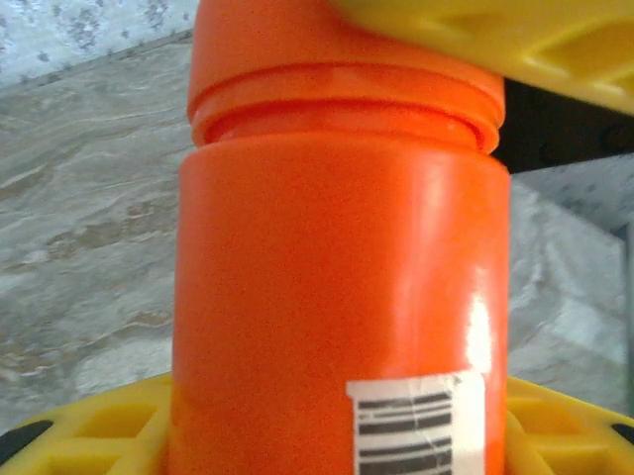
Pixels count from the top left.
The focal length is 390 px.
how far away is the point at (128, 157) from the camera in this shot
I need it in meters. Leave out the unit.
0.404

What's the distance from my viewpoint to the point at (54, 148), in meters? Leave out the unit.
0.385

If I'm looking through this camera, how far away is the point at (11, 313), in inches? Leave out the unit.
11.0

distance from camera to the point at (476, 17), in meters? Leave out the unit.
0.037

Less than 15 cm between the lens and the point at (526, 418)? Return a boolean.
True

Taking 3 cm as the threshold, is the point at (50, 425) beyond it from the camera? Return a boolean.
True

